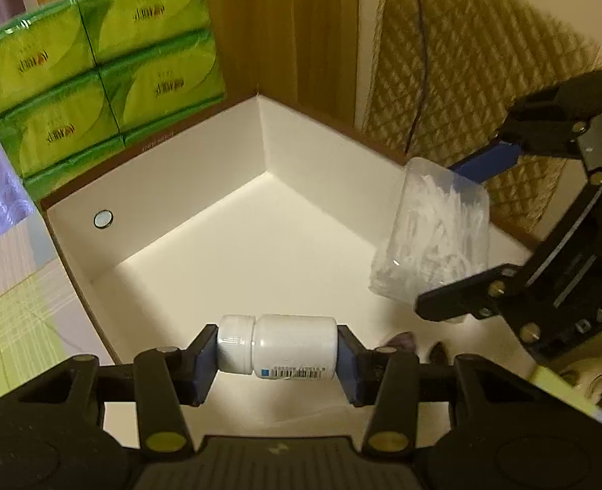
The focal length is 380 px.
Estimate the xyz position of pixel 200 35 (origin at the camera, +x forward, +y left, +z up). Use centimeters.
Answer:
(36.2, 10.7, 23.0)

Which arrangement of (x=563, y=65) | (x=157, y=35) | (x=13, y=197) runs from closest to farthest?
(x=157, y=35) < (x=563, y=65) < (x=13, y=197)

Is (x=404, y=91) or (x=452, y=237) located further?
(x=404, y=91)

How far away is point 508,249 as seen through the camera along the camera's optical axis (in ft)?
0.81

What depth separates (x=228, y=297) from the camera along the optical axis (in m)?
0.34

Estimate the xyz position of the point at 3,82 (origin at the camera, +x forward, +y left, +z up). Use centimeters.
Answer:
(26.8, 29.4, 16.4)

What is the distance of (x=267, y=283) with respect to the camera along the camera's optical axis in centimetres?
35.3

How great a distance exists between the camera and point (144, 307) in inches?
13.10

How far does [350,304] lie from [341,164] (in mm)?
128

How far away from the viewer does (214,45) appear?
37.7cm

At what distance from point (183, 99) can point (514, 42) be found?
518 millimetres

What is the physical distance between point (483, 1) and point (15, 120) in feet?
2.26

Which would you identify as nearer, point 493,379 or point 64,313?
point 493,379

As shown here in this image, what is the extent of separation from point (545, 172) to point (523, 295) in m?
0.56

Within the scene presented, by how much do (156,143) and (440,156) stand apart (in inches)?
22.45

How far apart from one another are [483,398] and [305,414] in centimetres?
22.2

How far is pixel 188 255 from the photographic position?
0.37 metres

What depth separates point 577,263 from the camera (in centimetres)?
11.2

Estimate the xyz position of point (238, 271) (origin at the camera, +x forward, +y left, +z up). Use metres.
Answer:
(0.362, 0.060, -0.025)

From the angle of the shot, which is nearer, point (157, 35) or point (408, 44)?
point (157, 35)

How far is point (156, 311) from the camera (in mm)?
330

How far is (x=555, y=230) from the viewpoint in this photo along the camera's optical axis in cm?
12.7

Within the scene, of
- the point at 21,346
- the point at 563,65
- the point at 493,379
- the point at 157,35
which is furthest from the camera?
the point at 563,65
